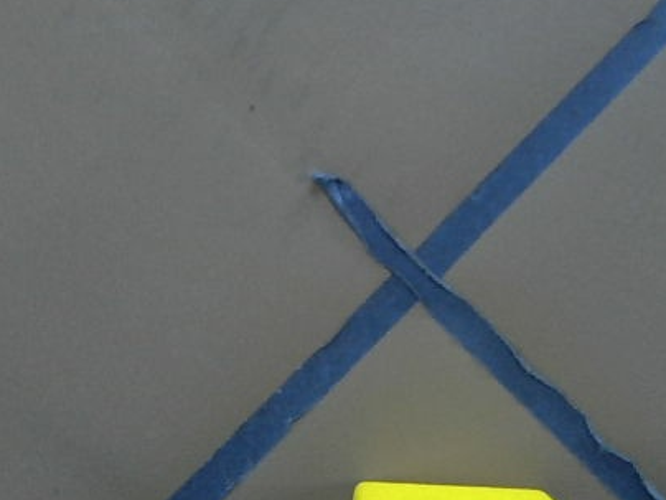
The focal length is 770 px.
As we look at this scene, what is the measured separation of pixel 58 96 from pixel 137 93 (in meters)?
0.021

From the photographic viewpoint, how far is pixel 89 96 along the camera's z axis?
8.05 inches

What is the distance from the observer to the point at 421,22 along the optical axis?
20.4 centimetres

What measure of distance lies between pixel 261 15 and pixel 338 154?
4.3 centimetres

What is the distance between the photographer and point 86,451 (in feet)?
0.644

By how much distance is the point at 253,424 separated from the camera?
19.6cm

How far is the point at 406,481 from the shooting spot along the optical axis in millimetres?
194

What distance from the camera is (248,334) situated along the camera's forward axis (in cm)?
19.8

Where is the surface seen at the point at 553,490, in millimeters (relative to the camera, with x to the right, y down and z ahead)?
(55, 61, 193)

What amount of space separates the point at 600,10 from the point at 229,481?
15.7 centimetres

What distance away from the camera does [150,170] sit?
0.664ft

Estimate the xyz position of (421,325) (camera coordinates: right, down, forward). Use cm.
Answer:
(2.3, 1.9, 19.7)

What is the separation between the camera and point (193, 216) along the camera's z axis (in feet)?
0.660

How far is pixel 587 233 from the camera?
0.198 meters

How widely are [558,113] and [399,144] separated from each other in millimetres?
43

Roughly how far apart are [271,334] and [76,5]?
0.102 m

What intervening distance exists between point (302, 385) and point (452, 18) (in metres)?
0.105

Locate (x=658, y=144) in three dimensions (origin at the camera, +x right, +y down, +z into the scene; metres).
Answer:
(0.086, -0.028, 0.199)
